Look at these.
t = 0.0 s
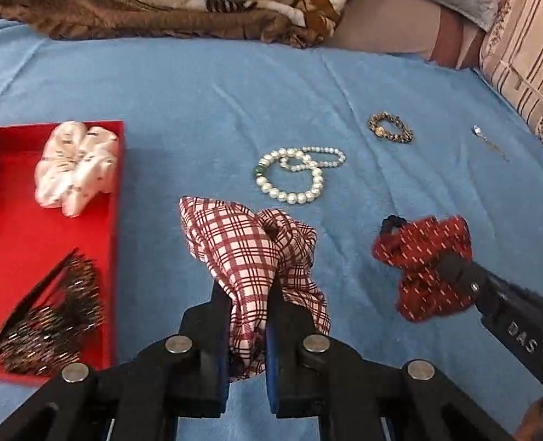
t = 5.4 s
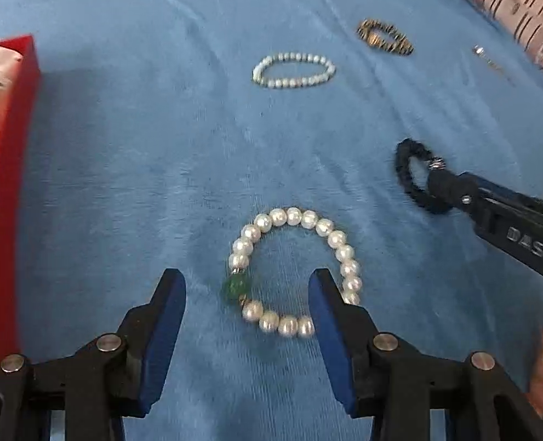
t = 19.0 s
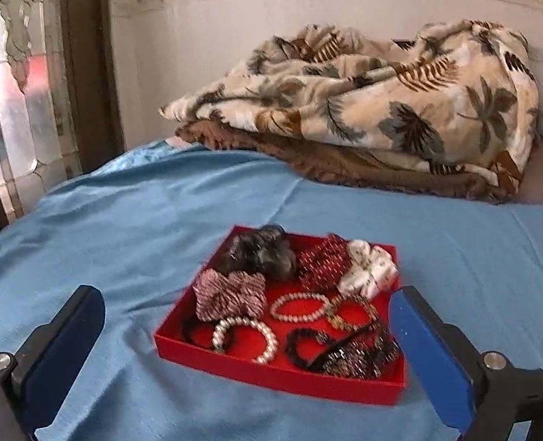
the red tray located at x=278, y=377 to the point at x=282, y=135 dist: 567 mm
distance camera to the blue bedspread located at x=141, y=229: 541 mm
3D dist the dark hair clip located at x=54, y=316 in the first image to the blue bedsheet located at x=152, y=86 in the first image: 322 mm
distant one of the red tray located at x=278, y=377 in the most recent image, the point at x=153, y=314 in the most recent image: the point at x=153, y=314 in the most recent image
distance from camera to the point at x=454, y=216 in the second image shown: 215 mm
